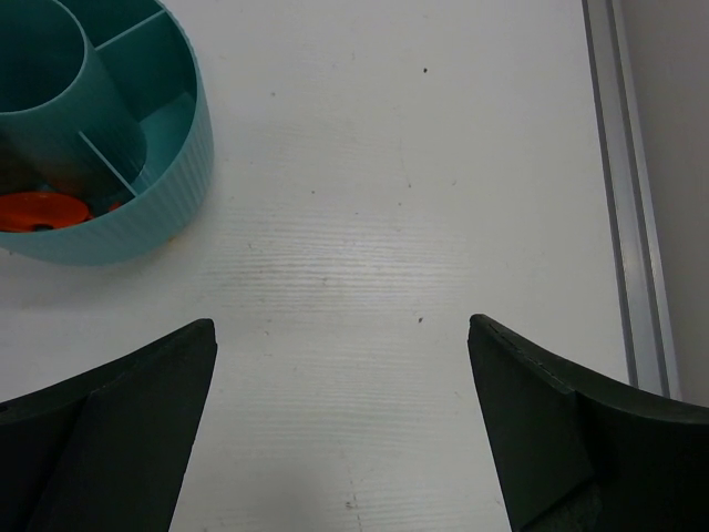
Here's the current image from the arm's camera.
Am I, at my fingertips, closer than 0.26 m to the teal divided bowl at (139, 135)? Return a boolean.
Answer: True
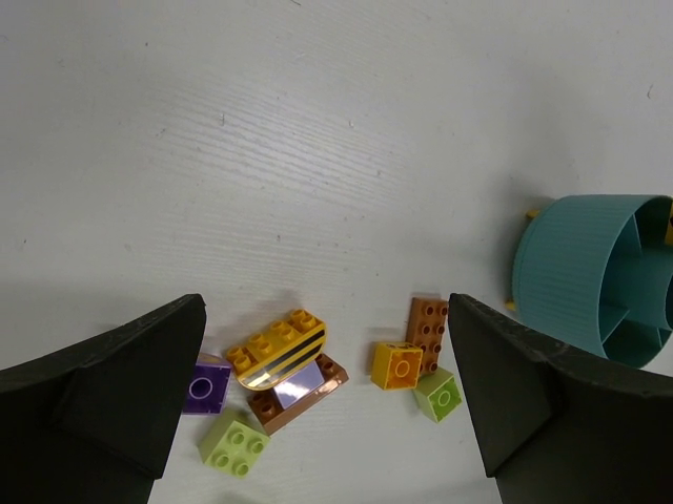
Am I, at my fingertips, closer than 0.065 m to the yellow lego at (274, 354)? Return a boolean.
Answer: False
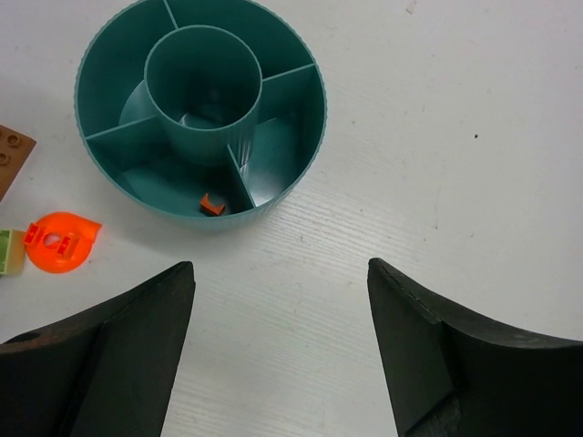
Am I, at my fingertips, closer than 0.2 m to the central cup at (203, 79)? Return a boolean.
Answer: True
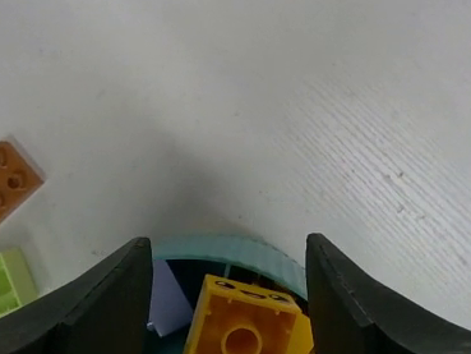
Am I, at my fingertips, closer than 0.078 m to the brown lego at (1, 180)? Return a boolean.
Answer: False
